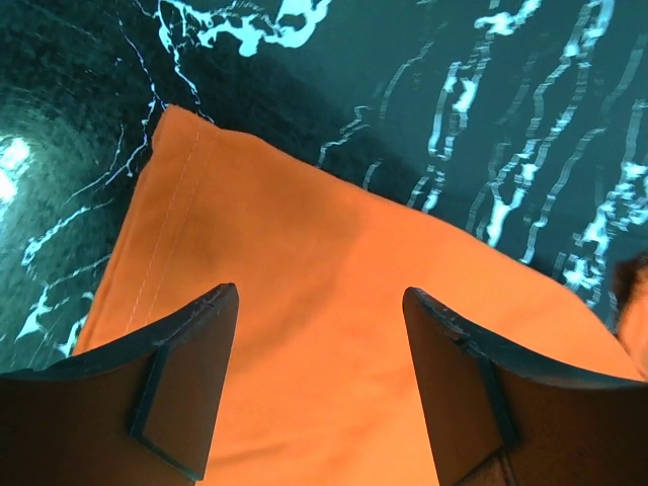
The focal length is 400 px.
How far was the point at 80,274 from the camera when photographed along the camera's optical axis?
0.457ft

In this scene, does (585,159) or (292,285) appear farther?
(585,159)

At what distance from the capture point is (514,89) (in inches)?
8.09

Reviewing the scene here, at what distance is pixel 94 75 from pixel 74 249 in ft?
0.193

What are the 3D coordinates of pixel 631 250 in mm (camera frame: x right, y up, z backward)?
(232, -3, -296)

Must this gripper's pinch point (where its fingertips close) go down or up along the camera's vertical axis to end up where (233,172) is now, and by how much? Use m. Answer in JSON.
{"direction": "up", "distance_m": 0.047}

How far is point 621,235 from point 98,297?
0.331 meters

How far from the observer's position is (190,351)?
98mm

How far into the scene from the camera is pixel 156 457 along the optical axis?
0.080 m

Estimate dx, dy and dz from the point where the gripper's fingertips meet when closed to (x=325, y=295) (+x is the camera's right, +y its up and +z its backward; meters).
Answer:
(0.002, -0.003, -0.037)

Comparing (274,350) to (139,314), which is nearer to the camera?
(139,314)

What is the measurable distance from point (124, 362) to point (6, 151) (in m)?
0.094

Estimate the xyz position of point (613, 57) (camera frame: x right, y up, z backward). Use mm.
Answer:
(171, 113, -232)

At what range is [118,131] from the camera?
133 millimetres

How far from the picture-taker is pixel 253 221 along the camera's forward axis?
0.160 metres

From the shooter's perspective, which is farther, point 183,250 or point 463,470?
point 183,250

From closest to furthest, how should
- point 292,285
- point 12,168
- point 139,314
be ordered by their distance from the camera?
point 12,168, point 139,314, point 292,285

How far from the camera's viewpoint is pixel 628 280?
30.5 centimetres

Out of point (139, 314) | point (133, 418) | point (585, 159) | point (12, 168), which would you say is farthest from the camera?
point (585, 159)

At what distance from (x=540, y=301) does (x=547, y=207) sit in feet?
0.203

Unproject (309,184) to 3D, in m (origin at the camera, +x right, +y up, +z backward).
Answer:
(-0.007, 0.026, -0.164)

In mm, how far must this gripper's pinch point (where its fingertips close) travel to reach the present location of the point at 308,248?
33

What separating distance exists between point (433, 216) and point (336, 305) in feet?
0.224

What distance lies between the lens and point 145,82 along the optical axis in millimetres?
133

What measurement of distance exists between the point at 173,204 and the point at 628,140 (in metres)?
0.287

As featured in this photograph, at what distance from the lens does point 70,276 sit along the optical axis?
0.138 m

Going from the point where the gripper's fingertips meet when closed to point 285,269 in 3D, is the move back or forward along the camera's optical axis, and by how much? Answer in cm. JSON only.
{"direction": "forward", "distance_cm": 2.4}
